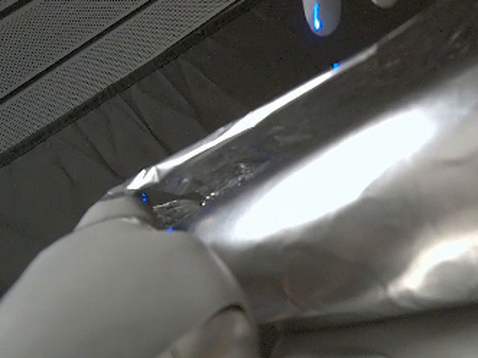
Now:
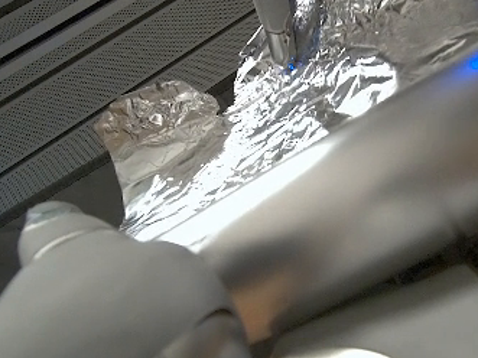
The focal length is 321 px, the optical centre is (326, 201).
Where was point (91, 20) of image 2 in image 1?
out of view
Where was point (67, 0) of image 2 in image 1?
out of view
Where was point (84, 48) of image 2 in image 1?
out of view
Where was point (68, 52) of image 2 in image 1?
out of view
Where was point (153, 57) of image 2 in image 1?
[85, 25]
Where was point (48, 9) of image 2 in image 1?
out of view
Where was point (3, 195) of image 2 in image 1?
out of view
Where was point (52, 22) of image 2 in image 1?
out of view
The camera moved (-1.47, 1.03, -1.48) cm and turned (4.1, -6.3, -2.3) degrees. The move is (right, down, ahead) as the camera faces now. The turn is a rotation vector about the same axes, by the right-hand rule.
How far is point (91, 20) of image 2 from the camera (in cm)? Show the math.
Same point in image 1: out of view, so can't triangulate
Depth by eye ≈ 117.0 cm
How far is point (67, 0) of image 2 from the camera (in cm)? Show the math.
Same point in image 1: out of view, so can't triangulate
Depth by eye ≈ 110.1 cm
